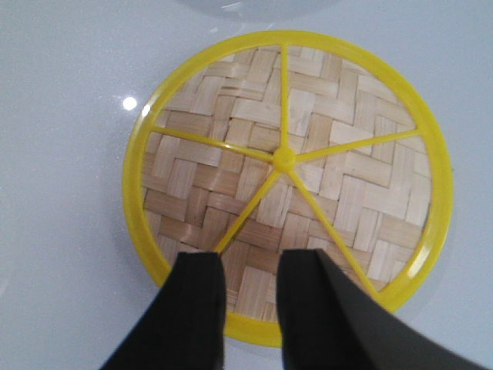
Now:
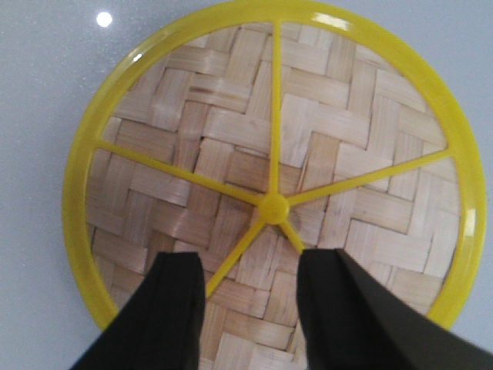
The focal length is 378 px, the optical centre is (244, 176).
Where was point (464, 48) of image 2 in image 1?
[425, 65]
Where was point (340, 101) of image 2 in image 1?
[332, 93]
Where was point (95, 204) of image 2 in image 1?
[148, 171]
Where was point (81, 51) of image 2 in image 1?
[140, 72]
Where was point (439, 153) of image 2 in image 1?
[410, 131]
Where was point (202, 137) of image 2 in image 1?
[231, 118]
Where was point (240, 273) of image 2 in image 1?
[259, 214]
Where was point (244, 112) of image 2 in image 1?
[261, 100]
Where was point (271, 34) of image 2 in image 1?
[280, 52]
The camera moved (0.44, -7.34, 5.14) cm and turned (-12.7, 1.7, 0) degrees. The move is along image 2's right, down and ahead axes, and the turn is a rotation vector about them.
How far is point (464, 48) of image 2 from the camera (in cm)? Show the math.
In image 1: (425, 65)
Lens distortion: small
With the camera's turn undone = (425, 65) rotated by (12.7, -1.7, 0) degrees = (428, -32)
Parallax in y = -32 − 48 = -80 px
Pixels from centre = -32 − 176 = -208 px
Depth = (focal length × move down − pixels from centre × move ahead) ÷ parallax = (378 × (-7.34) − (-208) × 5.14) ÷ (-80) = (-2774.52 − (-1069.12)) ÷ (-80) = -1705.4 ÷ (-80) = 21.3 cm
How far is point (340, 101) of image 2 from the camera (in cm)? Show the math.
In image 1: (332, 93)
Lens distortion: small
With the camera's turn undone = (332, 93) rotated by (12.7, -1.7, 0) degrees = (327, 0)
Parallax in y = 0 − 101 = -101 px
Pixels from centre = 0 − 176 = -176 px
Depth = (focal length × move down − pixels from centre × move ahead) ÷ parallax = (378 × (-7.34) − (-176) × 5.14) ÷ (-101) = (-2774.52 − (-904.64)) ÷ (-101) = -1869.88 ÷ (-101) = 18.5 cm
